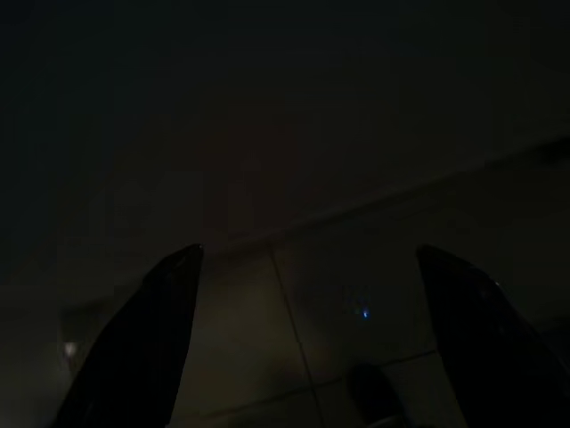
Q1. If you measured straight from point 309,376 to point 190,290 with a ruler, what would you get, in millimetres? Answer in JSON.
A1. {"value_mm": 588}

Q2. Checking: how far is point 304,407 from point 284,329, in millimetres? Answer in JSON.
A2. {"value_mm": 133}

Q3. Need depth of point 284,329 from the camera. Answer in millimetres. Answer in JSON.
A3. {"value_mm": 643}

